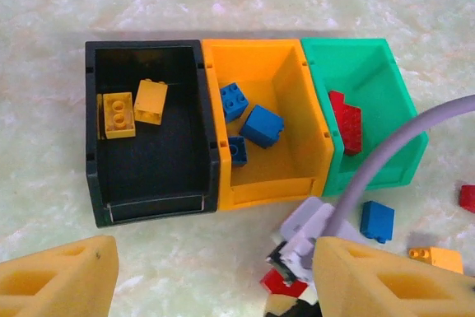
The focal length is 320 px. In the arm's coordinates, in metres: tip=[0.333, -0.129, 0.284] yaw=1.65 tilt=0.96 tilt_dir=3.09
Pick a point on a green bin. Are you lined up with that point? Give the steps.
Green bin: pixel (397, 98)
Where the gripper would land if lowered straight down: (165, 265)
Gap right in the picture: about 0.260 m
Gap up in the picture: about 0.190 m
Picture right, in the arm's axes = (cos(yaw), sin(yaw)) = (cos(1.65), sin(1.65)) = (-0.079, 0.997)
Picture up, in the arm's axes = (-sin(yaw), cos(yaw)) = (-0.997, -0.079)
Move = gap right * picture right + gap up * picture up = 0.260 * (-0.079, 0.997) + 0.190 * (-0.997, -0.079) = (-0.210, 0.244) m
New position = tip + move = (0.333, -0.129) + (-0.210, 0.244) = (0.123, 0.115) m
Distance to move = sqrt((-0.210)^2 + 0.244^2) = 0.322 m
Lined up (within 0.02 m)? 0.322 >= 0.02, so no
